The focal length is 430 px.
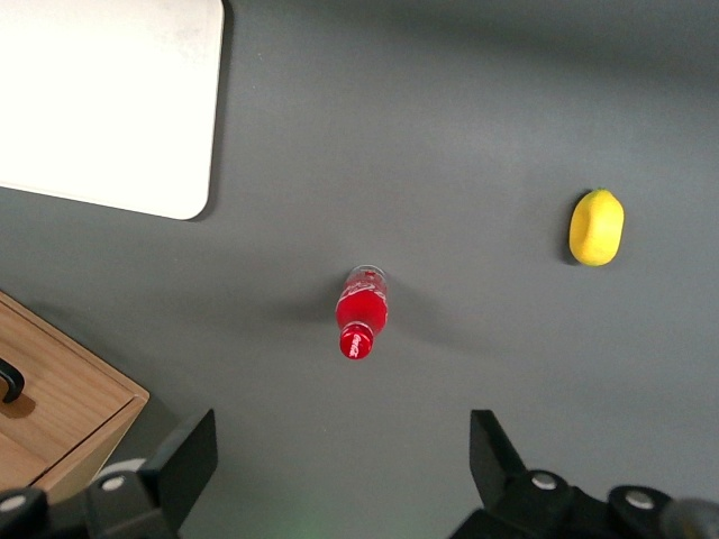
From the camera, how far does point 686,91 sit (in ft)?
1.547

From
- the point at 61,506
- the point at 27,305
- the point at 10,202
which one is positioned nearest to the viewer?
the point at 61,506

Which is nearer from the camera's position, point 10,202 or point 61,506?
point 61,506

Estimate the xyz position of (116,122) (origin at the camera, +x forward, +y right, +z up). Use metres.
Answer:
(0.513, -0.297, 0.176)

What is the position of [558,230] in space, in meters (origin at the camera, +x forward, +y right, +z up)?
(0.514, 0.231, 0.047)

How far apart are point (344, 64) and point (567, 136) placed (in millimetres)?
266

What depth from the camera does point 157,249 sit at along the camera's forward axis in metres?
0.549

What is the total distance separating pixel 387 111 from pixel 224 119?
0.191 m

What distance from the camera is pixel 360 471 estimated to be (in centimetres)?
61.1

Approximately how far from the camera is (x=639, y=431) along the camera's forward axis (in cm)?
57.0

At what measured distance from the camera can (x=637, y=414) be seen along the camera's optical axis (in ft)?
1.853

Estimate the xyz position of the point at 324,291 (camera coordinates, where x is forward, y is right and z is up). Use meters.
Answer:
(0.550, -0.051, -0.027)

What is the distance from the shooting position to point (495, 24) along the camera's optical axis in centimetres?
46.6

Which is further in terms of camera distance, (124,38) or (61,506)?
(124,38)

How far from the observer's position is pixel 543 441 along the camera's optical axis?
22.92 inches

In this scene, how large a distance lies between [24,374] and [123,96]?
345mm

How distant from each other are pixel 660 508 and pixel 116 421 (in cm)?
59.0

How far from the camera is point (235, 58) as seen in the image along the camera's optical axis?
48.9cm

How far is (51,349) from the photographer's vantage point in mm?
552

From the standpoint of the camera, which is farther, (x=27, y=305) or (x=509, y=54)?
(x=27, y=305)

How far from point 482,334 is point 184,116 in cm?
44.9

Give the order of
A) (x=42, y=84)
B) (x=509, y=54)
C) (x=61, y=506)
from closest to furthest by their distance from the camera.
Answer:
(x=61, y=506), (x=509, y=54), (x=42, y=84)

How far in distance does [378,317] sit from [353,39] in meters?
0.309
